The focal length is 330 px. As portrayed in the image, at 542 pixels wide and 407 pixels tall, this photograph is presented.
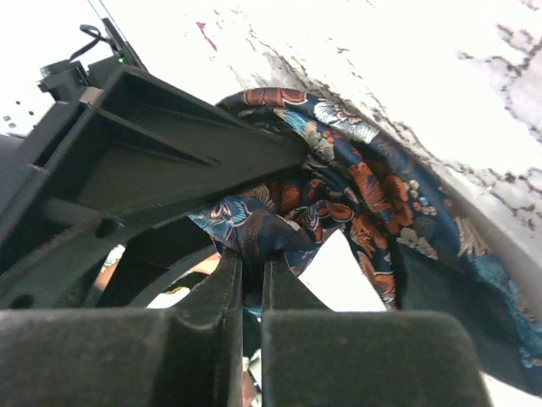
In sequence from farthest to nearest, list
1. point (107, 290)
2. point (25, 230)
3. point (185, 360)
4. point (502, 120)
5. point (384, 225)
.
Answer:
point (107, 290) > point (384, 225) > point (25, 230) > point (502, 120) > point (185, 360)

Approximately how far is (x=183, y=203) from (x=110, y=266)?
0.218 feet

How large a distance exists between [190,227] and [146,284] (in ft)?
0.11

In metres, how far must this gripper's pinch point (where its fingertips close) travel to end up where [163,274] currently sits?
0.05

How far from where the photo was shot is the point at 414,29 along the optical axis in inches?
3.29

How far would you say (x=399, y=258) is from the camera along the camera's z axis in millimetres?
127

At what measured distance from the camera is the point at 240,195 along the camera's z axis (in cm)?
13.1

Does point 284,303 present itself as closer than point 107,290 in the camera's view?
Yes

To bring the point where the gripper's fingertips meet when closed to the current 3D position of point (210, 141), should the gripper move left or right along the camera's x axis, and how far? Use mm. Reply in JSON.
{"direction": "left", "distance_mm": 20}

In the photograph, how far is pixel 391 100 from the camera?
102 mm

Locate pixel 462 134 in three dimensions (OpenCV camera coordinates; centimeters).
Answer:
(5.0, -1.9, 8.7)

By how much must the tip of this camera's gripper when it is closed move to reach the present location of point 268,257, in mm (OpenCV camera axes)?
(4, -1, -28)

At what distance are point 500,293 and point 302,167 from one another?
8.2 cm

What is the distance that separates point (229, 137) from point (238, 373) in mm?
93

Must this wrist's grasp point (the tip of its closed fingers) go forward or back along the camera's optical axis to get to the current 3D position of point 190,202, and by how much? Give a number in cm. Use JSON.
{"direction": "back", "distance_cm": 2.6}

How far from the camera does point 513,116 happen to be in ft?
0.24

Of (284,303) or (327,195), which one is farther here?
(327,195)

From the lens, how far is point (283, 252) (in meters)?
0.12

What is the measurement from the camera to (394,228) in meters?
0.12

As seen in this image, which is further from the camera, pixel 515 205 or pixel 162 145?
pixel 162 145

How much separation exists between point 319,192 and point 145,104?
8.4 cm

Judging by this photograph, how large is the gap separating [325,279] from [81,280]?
16.4cm

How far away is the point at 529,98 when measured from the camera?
69mm

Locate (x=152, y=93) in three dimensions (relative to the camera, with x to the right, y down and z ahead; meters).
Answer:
(-0.050, -0.046, 0.138)

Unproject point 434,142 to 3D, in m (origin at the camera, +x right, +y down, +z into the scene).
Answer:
(0.047, -0.018, 0.096)

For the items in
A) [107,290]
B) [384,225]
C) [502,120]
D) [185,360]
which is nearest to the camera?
[185,360]

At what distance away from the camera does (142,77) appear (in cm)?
13.3
